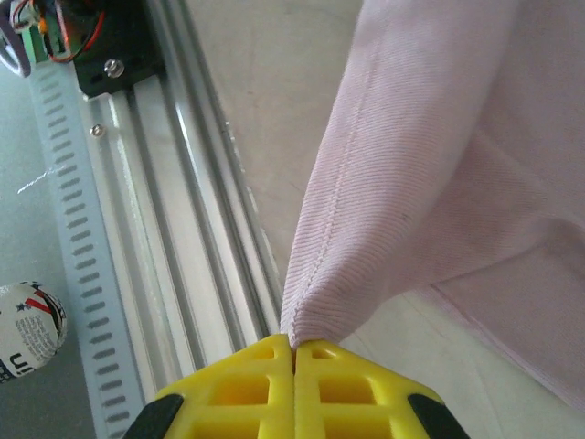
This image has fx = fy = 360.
Guess how far the rounded white container located at (27, 329) is from the lens.
Answer:
0.226m
What's the distance from my viewpoint to the point at (75, 94)?
Answer:
0.289m
Estimate the distance between the camera and the point at (47, 353).
Answer:
0.232m
Find the distance between the point at (498, 88) and the camera.
Answer:
0.223m
Give me the difference in range between the point at (58, 257) and the point at (427, 280), the first being farther.
Answer:
0.059m
How much distance separates the camera from the point at (348, 136)?
Answer:
0.147m
